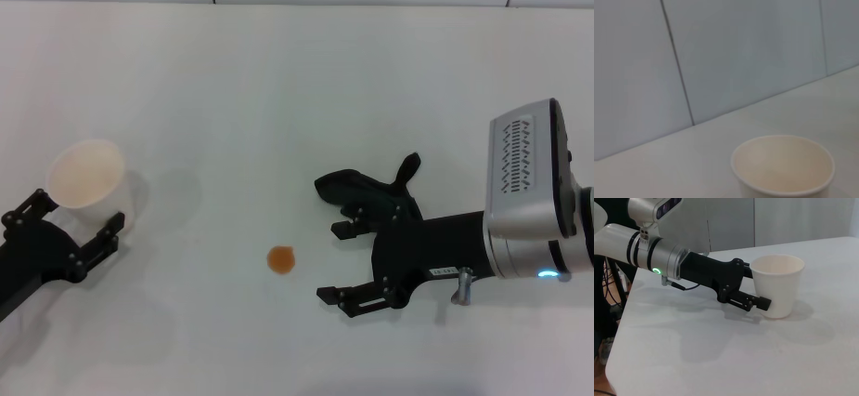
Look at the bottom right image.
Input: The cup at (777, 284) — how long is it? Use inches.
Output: 4.0
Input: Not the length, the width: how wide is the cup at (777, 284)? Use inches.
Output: 2.5
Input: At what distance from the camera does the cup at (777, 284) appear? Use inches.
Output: 13.8
